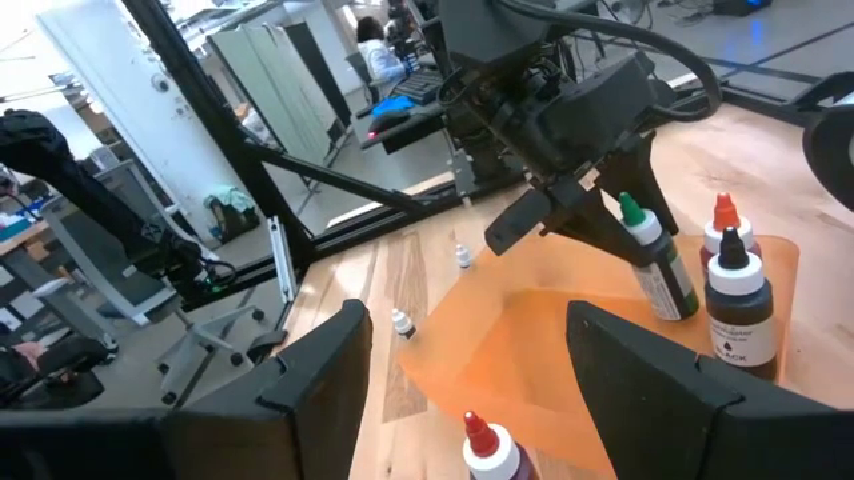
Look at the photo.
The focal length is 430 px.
Coming at the dark bottle @ (739, 298) from the same side as the red bottle @ (497, 458): is that the left or right in the camera image?
(A) left
(B) right
(A)
If this image were shown on a transparent display and viewed from its back, is the dark bottle @ (739, 298) to the right or left of the red bottle @ (497, 458)?
(A) right
(B) left
(B)
